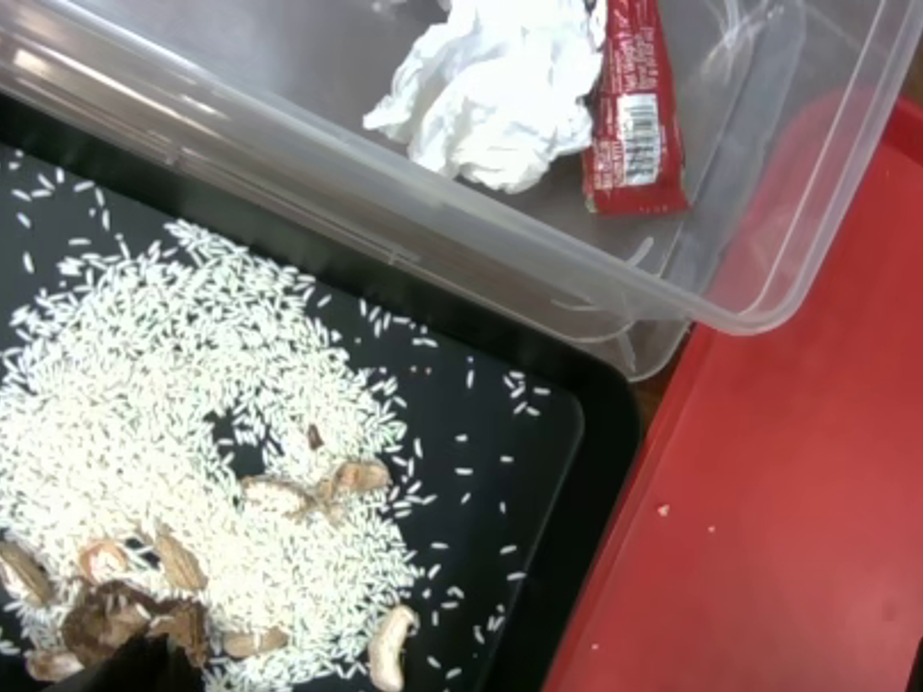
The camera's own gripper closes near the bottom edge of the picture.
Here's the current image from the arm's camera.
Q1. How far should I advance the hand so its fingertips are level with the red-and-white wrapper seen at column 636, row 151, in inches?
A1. Roughly 8.8 in.

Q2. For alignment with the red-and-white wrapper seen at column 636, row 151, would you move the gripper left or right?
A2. Right.

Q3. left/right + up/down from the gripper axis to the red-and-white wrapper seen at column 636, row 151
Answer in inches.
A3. Right by 1.2 in / up by 1.5 in.

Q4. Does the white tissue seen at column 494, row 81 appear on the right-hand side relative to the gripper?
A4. No.

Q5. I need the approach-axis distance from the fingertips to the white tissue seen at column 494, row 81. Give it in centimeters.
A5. Roughly 21.2 cm.

